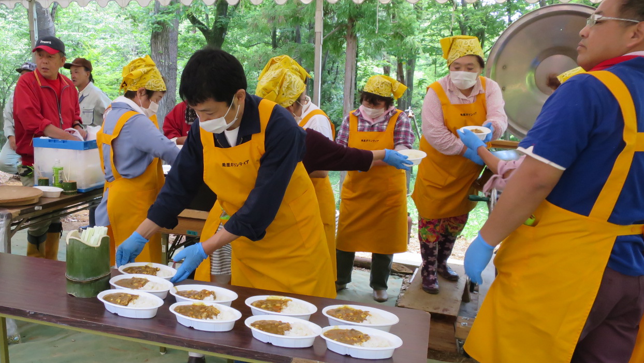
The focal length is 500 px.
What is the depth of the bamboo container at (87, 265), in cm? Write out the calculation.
Edge pixels: (89, 227), (89, 297)
Actual size ≈ 25.2 cm
Size in pixels = 297 - 227 = 70 px
Distance = focal length · actual size / size in pixels = 500 · 25.2 / 70 = 180.0 cm
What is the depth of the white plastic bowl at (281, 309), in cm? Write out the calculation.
Edge pixels: (245, 303), (317, 309)
Actual size ≈ 24.6 cm
Size in pixels = √((317 - 245)² + (309 - 303)²) = 72 px
Distance = focal length · actual size / size in pixels = 500 · 24.6 / 72 = 170.8 cm
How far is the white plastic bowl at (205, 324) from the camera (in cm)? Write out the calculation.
Edge pixels: (169, 307), (240, 317)
Actual size ≈ 22.6 cm
Size in pixels = √((240 - 169)² + (317 - 307)²) = 72 px
Distance = focal length · actual size / size in pixels = 500 · 22.6 / 72 = 156.9 cm
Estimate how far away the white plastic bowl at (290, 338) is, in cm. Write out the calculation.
Edge pixels: (244, 321), (321, 331)
Actual size ≈ 22.9 cm
Size in pixels = √((321 - 244)² + (331 - 321)²) = 78 px
Distance = focal length · actual size / size in pixels = 500 · 22.9 / 78 = 146.8 cm
